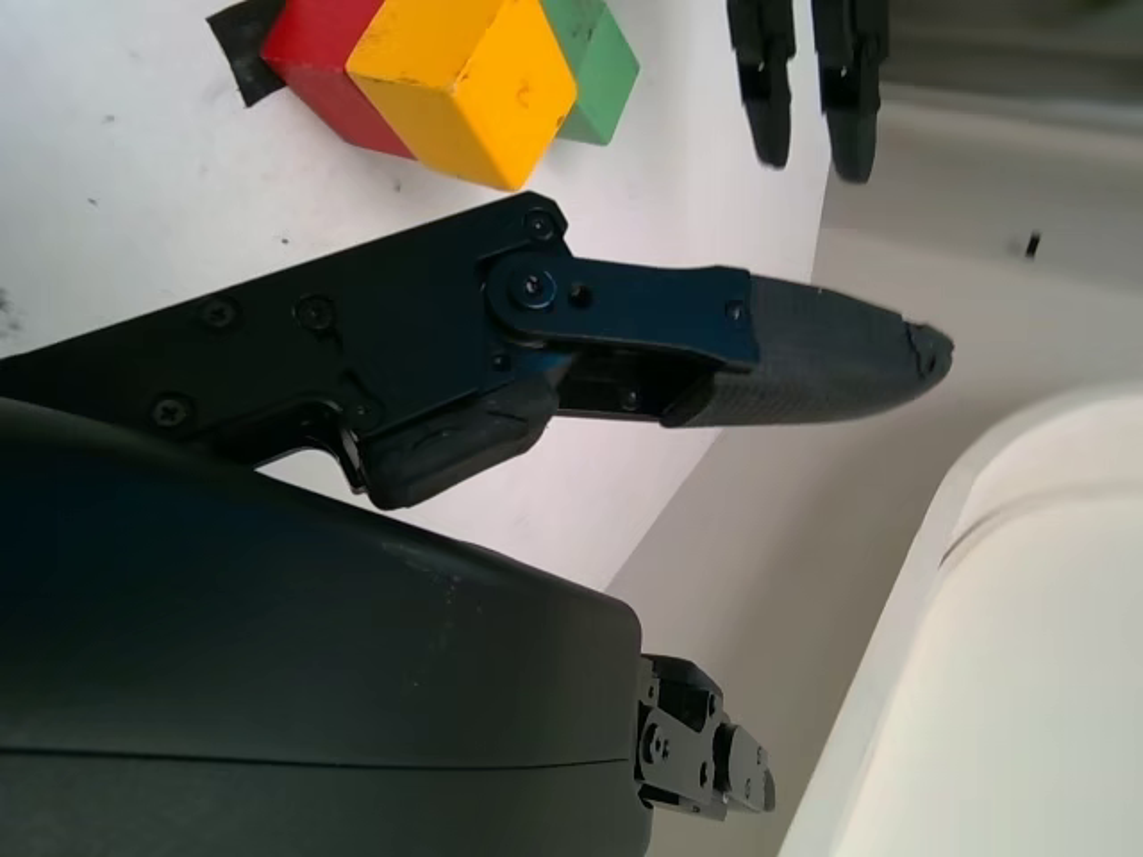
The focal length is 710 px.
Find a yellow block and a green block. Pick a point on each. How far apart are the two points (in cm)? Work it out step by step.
Yellow block: at (470, 79), depth ≈ 20.2 cm
Green block: at (597, 52), depth ≈ 32.6 cm
Gap across the image ≈ 8.4 cm
Depth gap = 32.6 - 20.2 = 12.4 cm
Distance = √(gap across the image² + depth gap²) = √(8.4² + 12.4²) = 15.0 cm
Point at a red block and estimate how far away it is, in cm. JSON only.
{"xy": [315, 34], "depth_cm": 23.1}
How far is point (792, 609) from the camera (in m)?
0.945
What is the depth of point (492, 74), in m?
0.208
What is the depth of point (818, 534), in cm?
101.8
